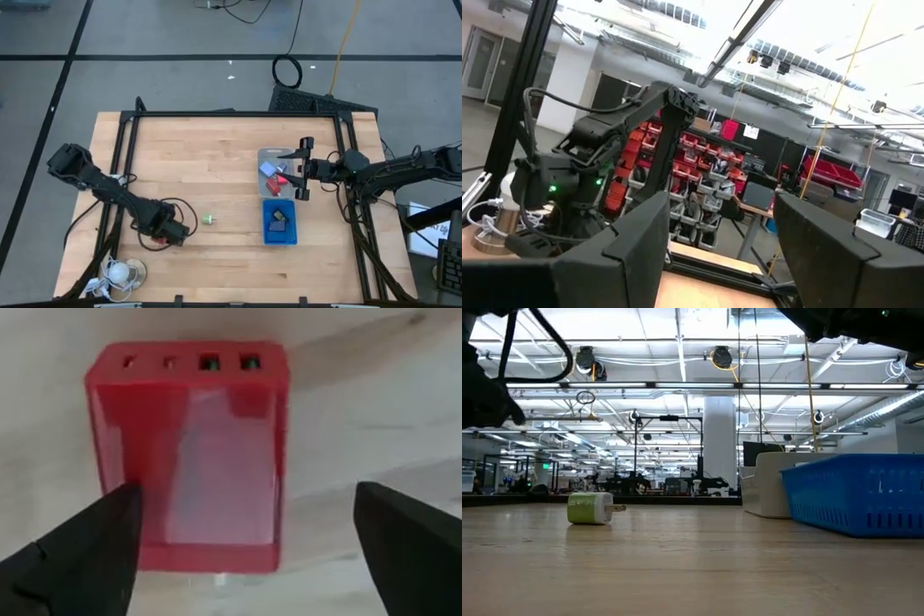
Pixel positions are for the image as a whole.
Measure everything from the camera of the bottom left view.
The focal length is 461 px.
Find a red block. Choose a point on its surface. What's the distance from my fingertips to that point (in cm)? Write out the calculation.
Where the fingertips would meet: at (246, 498), depth ≈ 11.0 cm
Red block: at (187, 453), depth ≈ 10.6 cm
Ahead = object depth − fingertip depth = 10.6 − 11.0 = -0.4 cm
Right of the fingertips ≈ -1.4 cm
Down from the fingertips ≈ -1.1 cm
Total distance = √(ahead² + right² + down²) = √((-0.4)² + (-1.4)² + (-1.1)²) = 1.8 cm
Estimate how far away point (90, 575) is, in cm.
7.2
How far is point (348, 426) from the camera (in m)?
0.136
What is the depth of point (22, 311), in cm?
12.4
